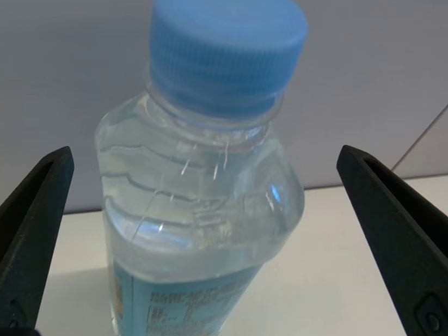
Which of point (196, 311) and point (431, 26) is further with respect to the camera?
point (431, 26)

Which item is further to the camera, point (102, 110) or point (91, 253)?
point (91, 253)

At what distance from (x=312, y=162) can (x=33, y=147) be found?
7.36 inches

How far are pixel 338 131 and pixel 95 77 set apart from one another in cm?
16.0

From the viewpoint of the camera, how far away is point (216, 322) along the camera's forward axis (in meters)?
0.141

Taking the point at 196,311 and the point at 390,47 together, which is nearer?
the point at 196,311

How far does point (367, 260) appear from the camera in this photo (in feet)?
0.852

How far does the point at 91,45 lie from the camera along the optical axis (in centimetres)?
14.6

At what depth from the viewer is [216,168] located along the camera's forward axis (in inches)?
9.07

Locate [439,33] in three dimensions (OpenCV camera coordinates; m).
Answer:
(0.115, -0.073, 0.203)

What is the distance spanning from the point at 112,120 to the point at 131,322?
0.333ft

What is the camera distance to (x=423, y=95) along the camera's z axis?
24.1 cm

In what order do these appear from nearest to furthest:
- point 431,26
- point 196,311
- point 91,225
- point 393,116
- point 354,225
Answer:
1. point 196,311
2. point 431,26
3. point 91,225
4. point 393,116
5. point 354,225

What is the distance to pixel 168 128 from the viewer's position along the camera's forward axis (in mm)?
198

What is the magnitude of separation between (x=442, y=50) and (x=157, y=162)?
6.90 inches

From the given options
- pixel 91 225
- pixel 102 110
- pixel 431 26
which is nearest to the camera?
pixel 102 110

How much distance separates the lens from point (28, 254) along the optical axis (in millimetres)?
78

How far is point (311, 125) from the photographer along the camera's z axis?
231 mm

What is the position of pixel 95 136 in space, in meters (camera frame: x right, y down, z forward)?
(-0.071, -0.017, 0.186)

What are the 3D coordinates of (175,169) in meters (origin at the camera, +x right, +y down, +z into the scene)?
(-0.031, 0.001, 0.217)

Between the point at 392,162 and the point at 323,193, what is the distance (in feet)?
0.194

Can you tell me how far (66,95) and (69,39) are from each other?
1.15 inches

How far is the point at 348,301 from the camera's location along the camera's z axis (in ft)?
0.766
